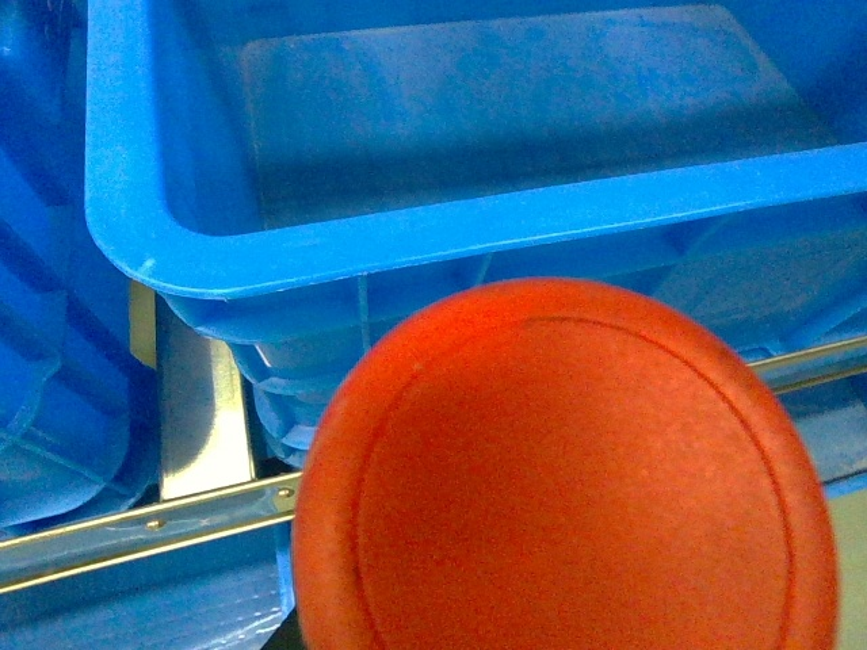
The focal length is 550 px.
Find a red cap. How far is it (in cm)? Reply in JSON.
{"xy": [549, 467], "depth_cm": 7.3}
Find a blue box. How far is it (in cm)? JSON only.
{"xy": [312, 169], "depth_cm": 34.0}
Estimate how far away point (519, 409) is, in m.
0.07
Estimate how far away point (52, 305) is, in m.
0.18
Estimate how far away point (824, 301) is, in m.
0.25
